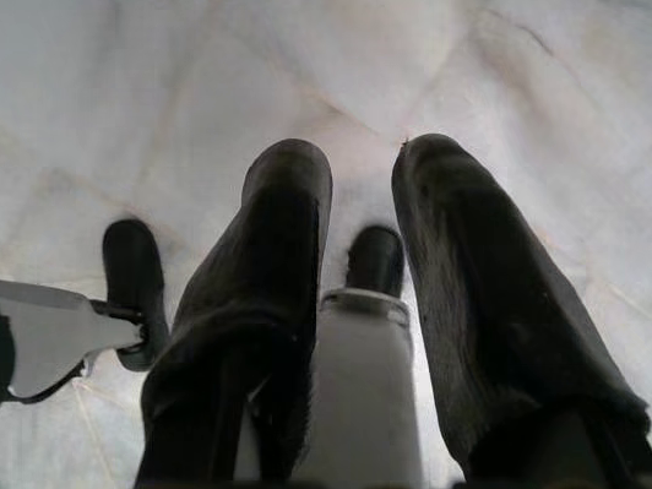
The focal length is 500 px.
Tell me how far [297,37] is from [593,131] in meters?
0.38

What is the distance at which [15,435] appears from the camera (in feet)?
2.25

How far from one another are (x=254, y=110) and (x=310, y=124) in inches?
2.81

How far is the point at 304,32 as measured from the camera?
1.923 ft

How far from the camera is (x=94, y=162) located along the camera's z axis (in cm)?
62.4

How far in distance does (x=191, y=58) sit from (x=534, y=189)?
0.45 meters

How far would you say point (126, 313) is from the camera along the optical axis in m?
0.57

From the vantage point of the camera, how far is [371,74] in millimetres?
589

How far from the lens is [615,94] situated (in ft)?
1.89

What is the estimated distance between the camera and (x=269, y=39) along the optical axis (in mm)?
590

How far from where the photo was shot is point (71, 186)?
630mm

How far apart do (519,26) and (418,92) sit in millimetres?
145

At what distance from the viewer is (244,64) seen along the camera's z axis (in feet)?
1.96

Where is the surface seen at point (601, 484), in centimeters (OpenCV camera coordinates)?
(3.9, 3.4, 6.9)

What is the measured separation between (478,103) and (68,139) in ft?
1.68

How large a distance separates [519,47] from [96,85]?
0.52m

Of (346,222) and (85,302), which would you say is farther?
(346,222)

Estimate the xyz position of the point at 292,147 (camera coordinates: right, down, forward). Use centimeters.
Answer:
(-0.7, -2.0, 10.0)

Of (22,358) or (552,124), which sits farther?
(552,124)

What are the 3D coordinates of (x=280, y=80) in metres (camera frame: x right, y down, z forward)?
(-0.057, -0.201, 0.596)

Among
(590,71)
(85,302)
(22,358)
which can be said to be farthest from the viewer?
(590,71)

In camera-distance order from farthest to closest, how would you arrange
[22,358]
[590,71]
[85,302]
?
1. [590,71]
2. [85,302]
3. [22,358]

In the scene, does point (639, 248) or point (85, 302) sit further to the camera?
point (639, 248)
